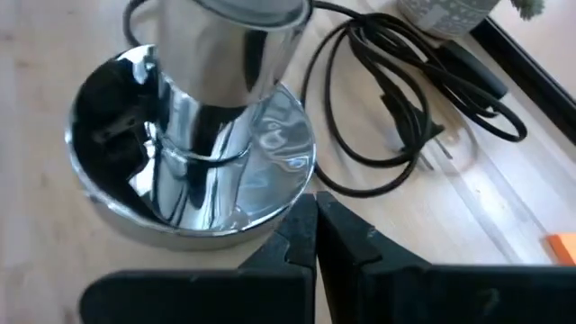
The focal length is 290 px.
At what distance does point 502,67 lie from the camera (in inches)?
12.99

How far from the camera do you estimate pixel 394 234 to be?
0.150 metres

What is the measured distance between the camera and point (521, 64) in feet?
1.062

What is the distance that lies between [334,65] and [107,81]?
163 mm

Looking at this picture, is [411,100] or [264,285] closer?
[264,285]

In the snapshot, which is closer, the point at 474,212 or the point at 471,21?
the point at 474,212

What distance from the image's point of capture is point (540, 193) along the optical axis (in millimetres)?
216

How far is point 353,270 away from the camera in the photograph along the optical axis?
63 mm

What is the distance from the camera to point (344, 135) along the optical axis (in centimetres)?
18.4

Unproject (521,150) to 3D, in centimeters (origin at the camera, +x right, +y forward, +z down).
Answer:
(19.9, 24.5, -1.0)

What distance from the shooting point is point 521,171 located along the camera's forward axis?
226 mm

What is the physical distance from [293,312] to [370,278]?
0.080ft

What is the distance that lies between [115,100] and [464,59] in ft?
0.927

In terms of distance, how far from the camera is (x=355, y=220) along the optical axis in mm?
81

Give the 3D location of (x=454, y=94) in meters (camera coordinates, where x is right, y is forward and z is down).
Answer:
(0.142, 0.245, -0.057)

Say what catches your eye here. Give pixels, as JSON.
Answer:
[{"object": "thin black cord", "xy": [396, 100]}]

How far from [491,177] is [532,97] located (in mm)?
179

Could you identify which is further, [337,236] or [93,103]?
[93,103]
